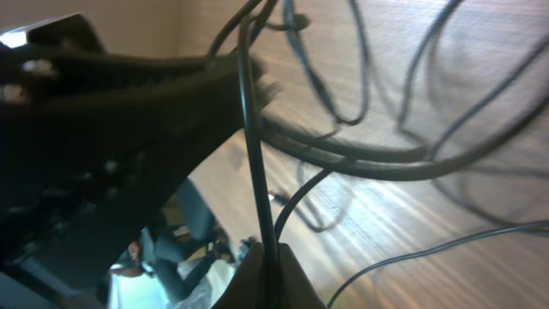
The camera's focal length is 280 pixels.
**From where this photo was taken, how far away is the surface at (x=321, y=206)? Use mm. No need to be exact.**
around 311mm

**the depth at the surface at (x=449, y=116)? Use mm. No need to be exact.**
around 194mm

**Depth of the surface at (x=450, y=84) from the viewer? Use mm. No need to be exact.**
around 191mm

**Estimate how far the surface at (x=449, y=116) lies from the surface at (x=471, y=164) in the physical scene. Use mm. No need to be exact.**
around 36mm

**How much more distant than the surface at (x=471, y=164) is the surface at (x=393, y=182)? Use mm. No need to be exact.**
around 49mm

